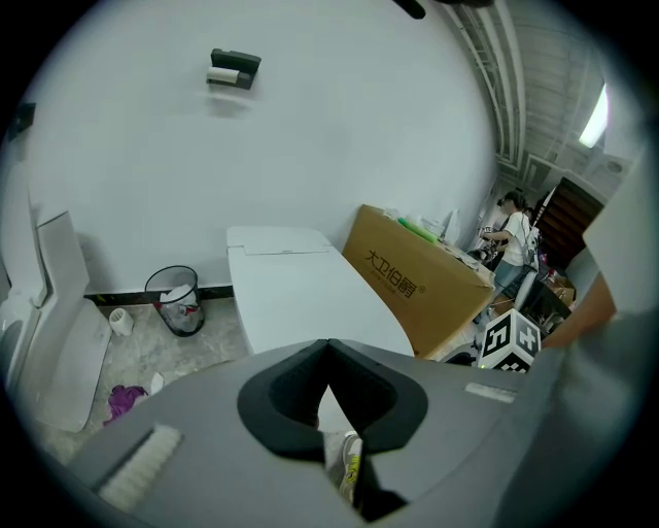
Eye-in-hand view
1. whats closer to the camera the spot at pixel (465, 263) or the spot at pixel (371, 248)
(1) the spot at pixel (465, 263) (2) the spot at pixel (371, 248)
1
2. whats closer to the camera the spot at pixel (209, 183) or the spot at pixel (347, 125)
(1) the spot at pixel (347, 125) (2) the spot at pixel (209, 183)
2
3. whats closer to the camera the spot at pixel (232, 330) or the spot at pixel (352, 198)
(1) the spot at pixel (352, 198) (2) the spot at pixel (232, 330)
2
4. depth of the spot at pixel (326, 176)
(1) 27.9 inches (2) 13.0 inches (3) 6.1 inches
1
5. What's the 3D distance the spot at pixel (371, 248) to the spot at pixel (465, 263)?
(1) 36.5 inches (2) 19.0 inches
2
6. Report the point-to-point distance between the spot at pixel (209, 183) and the spot at pixel (326, 176).
(1) 10.3 inches (2) 20.7 inches (3) 5.1 inches
2
